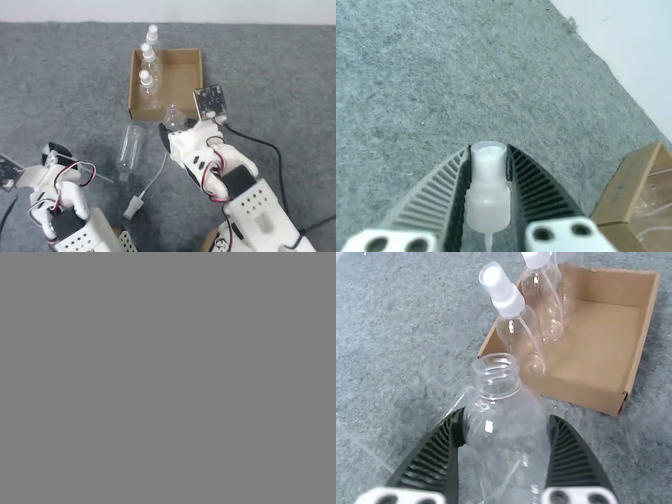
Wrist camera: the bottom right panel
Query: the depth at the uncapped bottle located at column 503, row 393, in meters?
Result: 0.118 meters
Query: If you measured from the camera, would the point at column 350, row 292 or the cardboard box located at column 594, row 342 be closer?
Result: the cardboard box located at column 594, row 342
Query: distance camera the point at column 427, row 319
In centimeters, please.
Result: 39.4 centimeters
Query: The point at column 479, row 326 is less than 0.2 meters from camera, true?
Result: no
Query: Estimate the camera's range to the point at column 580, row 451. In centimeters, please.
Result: 9.8 centimeters
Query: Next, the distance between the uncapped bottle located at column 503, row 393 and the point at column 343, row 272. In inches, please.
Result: 25.3 inches
